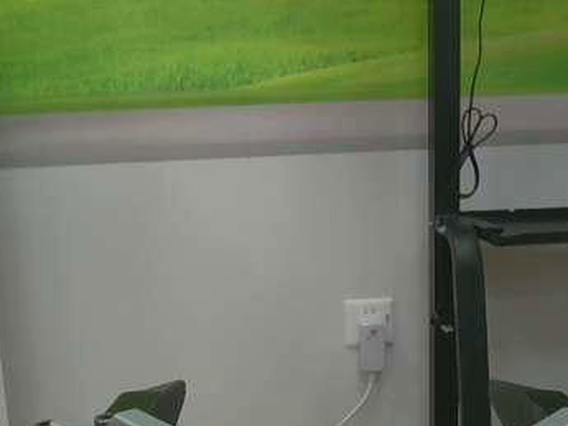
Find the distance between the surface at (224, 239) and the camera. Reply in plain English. About 111.0 cm.
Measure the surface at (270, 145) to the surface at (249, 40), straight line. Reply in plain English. I get 17.4 cm.
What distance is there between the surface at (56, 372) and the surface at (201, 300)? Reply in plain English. It comes to 28.0 cm.
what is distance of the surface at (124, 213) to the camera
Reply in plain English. Roughly 109.4 cm from the viewpoint.
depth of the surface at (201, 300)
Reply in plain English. Somewhere near 112.0 cm.
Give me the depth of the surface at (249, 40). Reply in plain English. 107.5 cm, roughly.
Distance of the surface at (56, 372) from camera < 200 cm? Yes
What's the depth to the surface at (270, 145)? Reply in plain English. 109.6 cm or so.
